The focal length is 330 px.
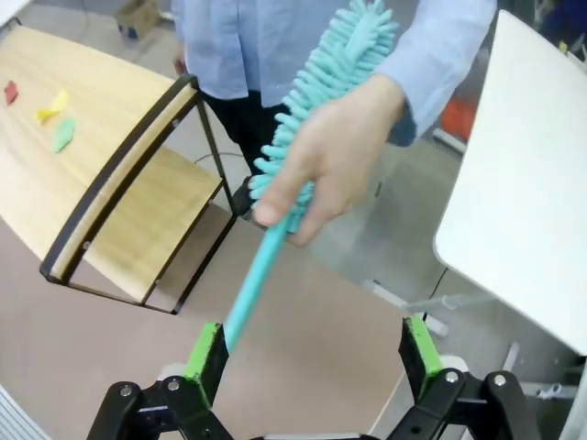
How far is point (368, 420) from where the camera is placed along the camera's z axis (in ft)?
1.55

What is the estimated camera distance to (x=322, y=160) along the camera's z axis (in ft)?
0.72

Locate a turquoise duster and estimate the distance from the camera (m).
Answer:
[334,59], 0.261 m

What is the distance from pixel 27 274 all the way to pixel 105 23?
7.292 ft

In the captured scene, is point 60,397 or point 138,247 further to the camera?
point 60,397

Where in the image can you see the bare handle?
[261, 265]

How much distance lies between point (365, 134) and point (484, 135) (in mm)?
562

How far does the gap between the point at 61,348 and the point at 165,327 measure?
0.820ft

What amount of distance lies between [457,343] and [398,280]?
41.8cm

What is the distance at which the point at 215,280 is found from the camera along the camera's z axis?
1.857 feet

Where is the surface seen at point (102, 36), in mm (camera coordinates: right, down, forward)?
(-1294, -1373, 1848)

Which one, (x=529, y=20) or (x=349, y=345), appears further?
(x=529, y=20)

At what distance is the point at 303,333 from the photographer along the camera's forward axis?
527 millimetres

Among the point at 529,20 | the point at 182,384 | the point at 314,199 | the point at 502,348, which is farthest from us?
the point at 502,348

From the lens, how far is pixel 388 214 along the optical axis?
153.2 cm

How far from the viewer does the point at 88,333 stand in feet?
1.80

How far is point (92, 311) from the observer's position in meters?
0.56

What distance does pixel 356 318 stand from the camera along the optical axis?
0.53 metres

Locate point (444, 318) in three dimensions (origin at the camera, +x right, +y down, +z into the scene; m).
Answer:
(0.734, 0.409, 1.388)
